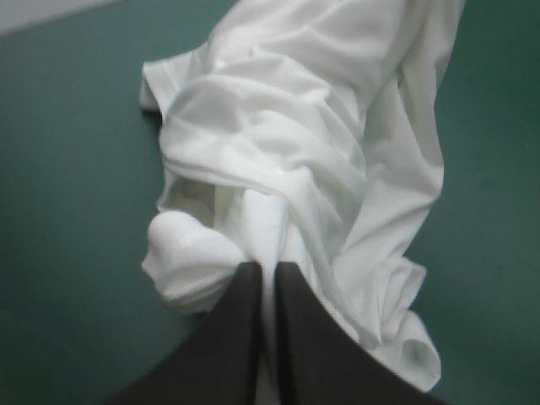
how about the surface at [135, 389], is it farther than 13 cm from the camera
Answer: No
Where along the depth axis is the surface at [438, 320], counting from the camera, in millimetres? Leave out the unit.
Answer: 282
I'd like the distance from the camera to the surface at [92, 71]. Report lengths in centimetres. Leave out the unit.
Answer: 39.0
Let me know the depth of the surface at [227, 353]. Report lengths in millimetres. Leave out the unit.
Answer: 73
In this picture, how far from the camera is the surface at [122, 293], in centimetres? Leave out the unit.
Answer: 28.3
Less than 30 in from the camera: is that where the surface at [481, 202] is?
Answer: Yes
